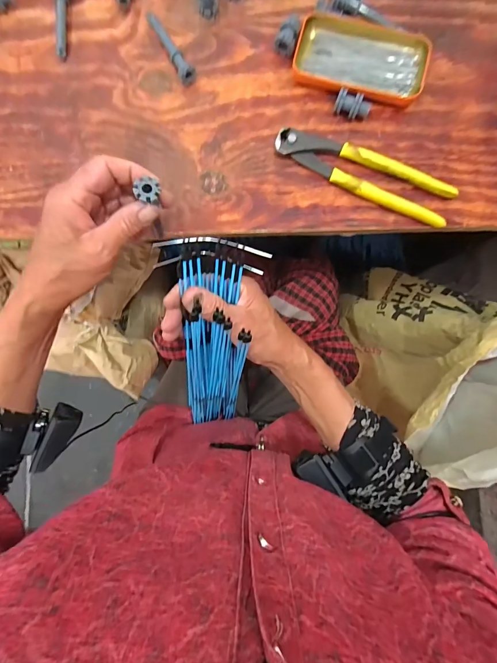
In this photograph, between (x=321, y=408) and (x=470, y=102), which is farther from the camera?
(x=470, y=102)

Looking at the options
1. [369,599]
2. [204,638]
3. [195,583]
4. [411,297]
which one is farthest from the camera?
[411,297]

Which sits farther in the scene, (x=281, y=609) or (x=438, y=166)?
(x=438, y=166)

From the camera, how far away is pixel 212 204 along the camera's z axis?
38.0 centimetres

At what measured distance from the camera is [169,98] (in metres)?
0.397

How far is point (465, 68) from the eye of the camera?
39.8cm

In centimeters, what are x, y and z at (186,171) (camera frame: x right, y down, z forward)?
(-7.1, -18.3, 38.3)

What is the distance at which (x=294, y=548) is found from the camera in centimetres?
22.3

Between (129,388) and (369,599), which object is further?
(129,388)

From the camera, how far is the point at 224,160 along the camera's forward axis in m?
0.386

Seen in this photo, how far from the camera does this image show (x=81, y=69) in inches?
15.82

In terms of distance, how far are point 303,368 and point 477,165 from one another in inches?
12.34

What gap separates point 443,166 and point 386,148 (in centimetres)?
6.8

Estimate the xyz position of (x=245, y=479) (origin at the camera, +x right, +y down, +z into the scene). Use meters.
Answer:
(-0.003, 0.131, 0.298)

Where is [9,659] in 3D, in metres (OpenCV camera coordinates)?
(-0.101, 0.139, 0.142)

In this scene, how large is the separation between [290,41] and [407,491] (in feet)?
1.623

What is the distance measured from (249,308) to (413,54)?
363 millimetres

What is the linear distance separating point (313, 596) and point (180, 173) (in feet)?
1.307

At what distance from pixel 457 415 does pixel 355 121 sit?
543mm

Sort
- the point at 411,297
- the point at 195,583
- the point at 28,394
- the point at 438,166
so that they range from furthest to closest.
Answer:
1. the point at 411,297
2. the point at 438,166
3. the point at 28,394
4. the point at 195,583

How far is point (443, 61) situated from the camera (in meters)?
0.400

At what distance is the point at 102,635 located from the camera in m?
0.153

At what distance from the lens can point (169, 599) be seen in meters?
0.172
